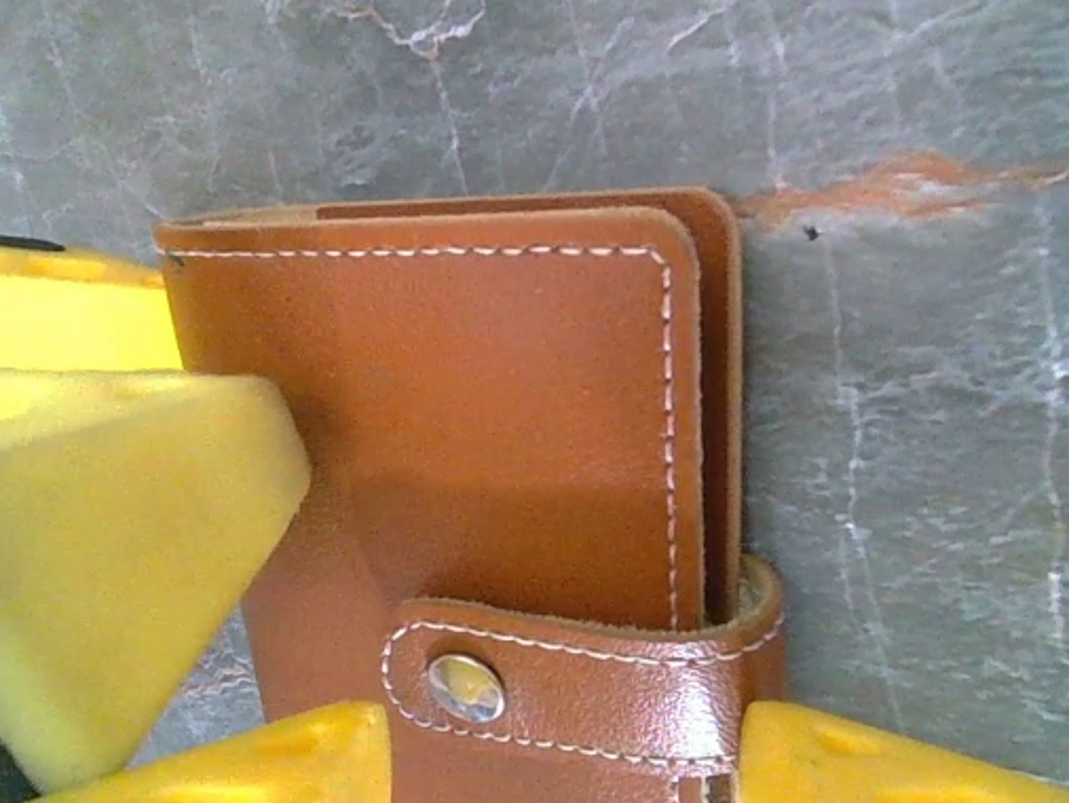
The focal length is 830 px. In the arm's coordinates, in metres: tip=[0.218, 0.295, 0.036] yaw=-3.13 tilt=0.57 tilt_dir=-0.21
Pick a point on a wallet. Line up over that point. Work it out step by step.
Wallet: at (510, 563)
Where the gripper would land: (567, 741)
Offset right in the picture ≈ -0.009 m
Offset up in the picture ≈ 0.019 m
Picture right, in the arm's axes = (cos(yaw), sin(yaw)) = (cos(-3.13), sin(-3.13)) = (-1.000, -0.012)
Picture up, in the arm's axes = (-sin(yaw), cos(yaw)) = (0.012, -1.000)
Move = offset right × picture right + offset up × picture up = -0.009 × (-1.000, -0.012) + 0.019 × (0.012, -1.000) = (0.009, -0.019) m
Goal = tip + move = (0.218, 0.295) + (0.009, -0.019) = (0.227, 0.276) m
Length of the move = √(0.009² + (-0.019)²) = 0.021 m
Lined up before moving (within 0.02 m)? 0.021 ≥ 0.02, so no
